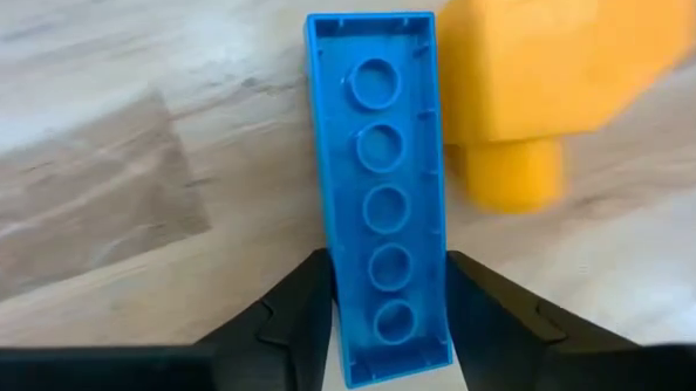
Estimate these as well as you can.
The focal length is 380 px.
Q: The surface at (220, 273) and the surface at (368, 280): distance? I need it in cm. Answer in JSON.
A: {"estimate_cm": 4}
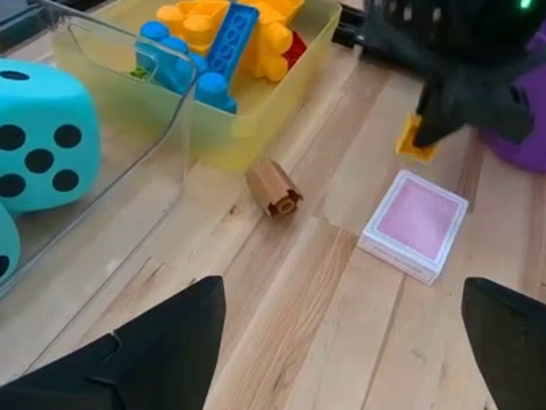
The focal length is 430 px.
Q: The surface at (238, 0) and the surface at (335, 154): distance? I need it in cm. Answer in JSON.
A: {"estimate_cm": 21}
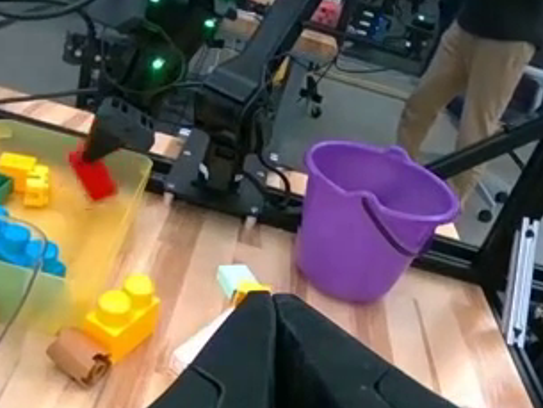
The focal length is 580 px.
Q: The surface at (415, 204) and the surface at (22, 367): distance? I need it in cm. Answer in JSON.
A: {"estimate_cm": 45}
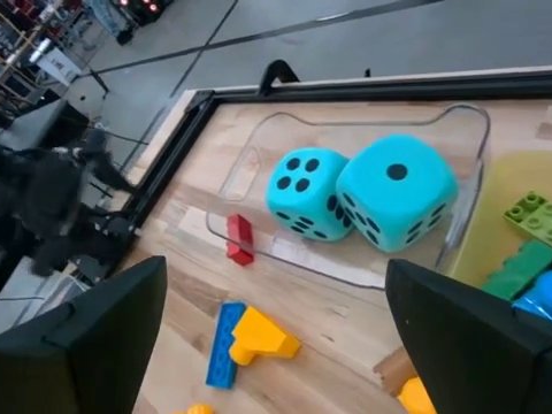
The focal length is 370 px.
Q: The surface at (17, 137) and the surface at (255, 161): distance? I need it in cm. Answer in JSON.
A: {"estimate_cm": 90}
